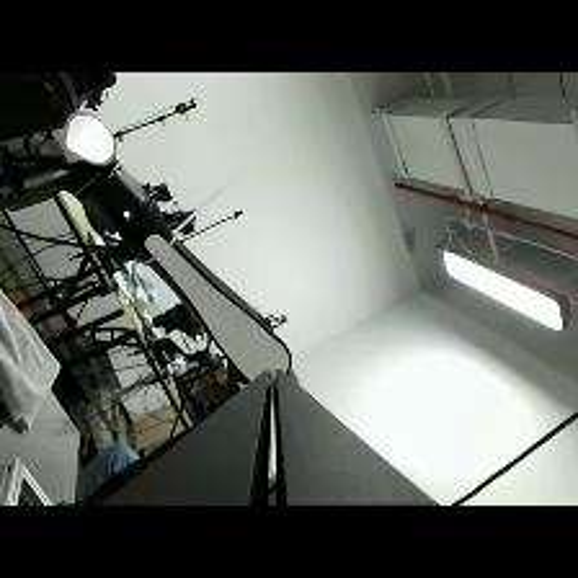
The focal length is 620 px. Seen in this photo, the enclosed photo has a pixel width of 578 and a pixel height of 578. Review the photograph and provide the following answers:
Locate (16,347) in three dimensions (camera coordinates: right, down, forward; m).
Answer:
(-0.372, 0.072, 0.913)

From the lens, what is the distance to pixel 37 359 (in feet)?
3.15

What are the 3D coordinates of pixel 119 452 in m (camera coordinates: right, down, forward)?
(-0.566, 0.585, 2.346)

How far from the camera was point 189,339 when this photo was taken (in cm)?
288.7

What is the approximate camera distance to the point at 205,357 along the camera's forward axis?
2868 mm

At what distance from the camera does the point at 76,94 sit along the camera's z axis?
1.54 m

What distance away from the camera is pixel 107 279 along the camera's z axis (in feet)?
7.75

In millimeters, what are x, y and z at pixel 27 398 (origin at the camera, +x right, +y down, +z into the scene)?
(-360, 149, 921)

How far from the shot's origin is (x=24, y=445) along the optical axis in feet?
3.04

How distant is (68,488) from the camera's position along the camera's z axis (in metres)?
1.01

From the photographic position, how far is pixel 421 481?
355.1 centimetres

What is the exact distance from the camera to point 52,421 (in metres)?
1.10
